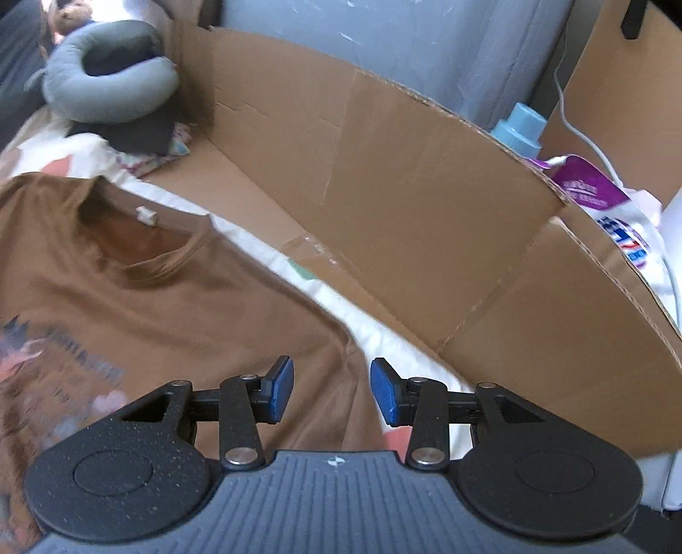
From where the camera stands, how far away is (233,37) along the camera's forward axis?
316 mm

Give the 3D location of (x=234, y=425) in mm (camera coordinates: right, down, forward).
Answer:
(-25, 31, 66)

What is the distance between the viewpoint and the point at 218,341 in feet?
0.825

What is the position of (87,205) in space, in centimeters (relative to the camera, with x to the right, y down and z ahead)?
(-30.4, -10.3, 27.6)

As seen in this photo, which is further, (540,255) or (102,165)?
(102,165)

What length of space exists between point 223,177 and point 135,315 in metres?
0.253

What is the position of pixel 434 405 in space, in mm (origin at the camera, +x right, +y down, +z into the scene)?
(25, 31, 78)

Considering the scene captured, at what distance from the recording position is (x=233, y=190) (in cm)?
39.8

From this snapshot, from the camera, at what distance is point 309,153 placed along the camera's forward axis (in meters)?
0.335

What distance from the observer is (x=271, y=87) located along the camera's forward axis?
0.326 metres

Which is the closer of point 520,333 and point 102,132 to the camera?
point 520,333

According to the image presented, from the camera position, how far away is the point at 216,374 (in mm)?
235

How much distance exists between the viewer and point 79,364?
0.659 feet

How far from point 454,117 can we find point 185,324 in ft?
0.906

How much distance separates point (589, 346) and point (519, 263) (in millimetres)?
84

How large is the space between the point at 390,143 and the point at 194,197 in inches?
10.62

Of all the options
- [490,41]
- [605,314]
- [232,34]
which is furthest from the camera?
[232,34]

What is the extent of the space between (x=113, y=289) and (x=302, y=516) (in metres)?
0.303

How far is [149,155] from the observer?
1.301 feet

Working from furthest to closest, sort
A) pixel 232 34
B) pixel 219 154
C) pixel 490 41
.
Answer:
pixel 219 154, pixel 232 34, pixel 490 41

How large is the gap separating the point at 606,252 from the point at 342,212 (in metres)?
0.262

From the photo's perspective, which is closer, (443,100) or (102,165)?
(443,100)

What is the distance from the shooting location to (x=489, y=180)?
19.7cm
